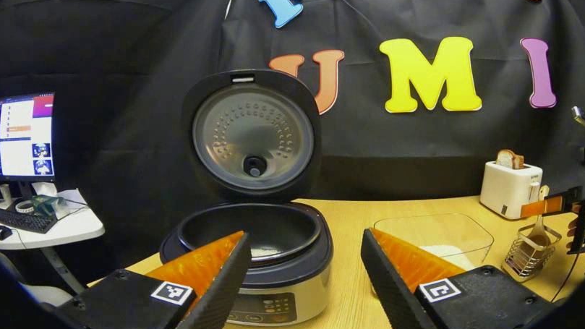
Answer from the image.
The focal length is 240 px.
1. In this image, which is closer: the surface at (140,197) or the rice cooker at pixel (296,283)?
rice cooker at pixel (296,283)
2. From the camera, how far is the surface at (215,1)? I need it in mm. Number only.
875
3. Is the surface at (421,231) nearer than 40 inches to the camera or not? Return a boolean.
true
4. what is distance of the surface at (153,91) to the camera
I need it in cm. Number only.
77.3
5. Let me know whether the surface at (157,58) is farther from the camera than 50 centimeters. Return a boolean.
true
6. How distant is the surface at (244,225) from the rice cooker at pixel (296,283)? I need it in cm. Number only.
18.5
